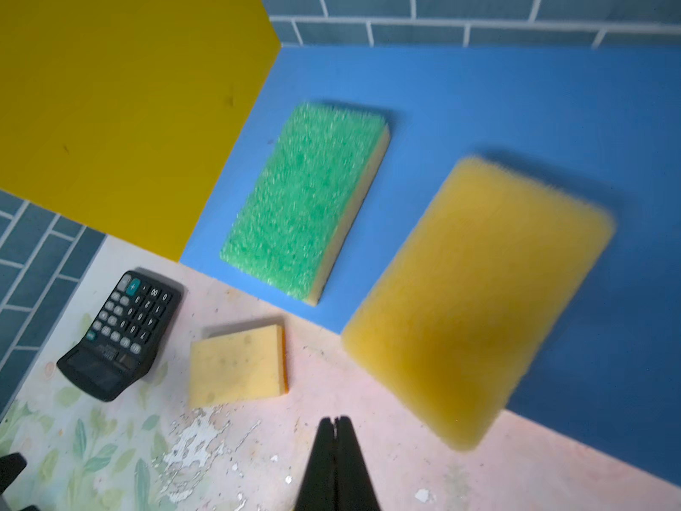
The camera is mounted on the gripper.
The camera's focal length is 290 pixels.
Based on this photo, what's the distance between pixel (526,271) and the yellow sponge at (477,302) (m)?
0.023

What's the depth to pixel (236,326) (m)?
0.350

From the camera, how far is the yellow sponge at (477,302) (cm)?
12.6

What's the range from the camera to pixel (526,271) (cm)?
12.4

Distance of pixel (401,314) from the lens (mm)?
134

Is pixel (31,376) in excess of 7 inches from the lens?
yep

